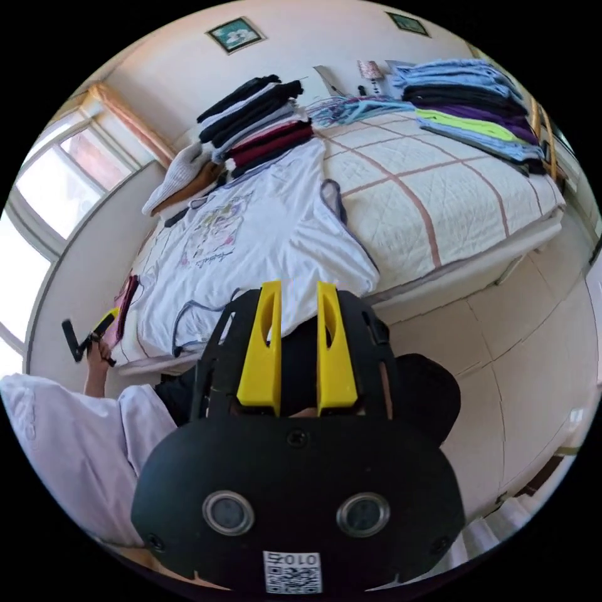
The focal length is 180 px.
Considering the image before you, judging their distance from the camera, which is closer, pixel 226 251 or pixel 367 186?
pixel 367 186

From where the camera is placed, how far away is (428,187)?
0.188 meters

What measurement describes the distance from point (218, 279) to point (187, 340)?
164 mm

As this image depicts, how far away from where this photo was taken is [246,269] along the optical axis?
0.260 metres

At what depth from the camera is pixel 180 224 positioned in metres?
0.565

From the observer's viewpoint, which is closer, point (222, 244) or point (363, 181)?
point (363, 181)

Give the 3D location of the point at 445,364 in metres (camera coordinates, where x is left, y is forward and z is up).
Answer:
(-0.554, 0.506, -0.218)

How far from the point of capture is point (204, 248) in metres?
0.339

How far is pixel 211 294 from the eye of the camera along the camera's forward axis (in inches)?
11.14

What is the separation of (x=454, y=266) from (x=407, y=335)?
47.7 cm

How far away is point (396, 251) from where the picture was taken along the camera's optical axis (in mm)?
212

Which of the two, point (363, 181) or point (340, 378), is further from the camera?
point (363, 181)

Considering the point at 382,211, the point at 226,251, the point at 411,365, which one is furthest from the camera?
the point at 226,251

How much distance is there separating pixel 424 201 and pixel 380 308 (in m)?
0.180

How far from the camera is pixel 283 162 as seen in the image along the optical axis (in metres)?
0.395

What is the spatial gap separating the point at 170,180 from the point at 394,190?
2.386 feet

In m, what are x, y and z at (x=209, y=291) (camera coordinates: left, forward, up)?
(0.156, 0.285, 0.026)

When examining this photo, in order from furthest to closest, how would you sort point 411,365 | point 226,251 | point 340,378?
point 226,251 > point 411,365 > point 340,378

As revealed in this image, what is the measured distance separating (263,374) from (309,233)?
0.712 ft

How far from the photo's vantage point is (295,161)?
37.0cm

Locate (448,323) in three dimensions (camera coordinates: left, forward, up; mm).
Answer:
(-599, 551, -65)

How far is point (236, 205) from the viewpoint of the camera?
36.6cm

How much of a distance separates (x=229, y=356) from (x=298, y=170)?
42.6 cm
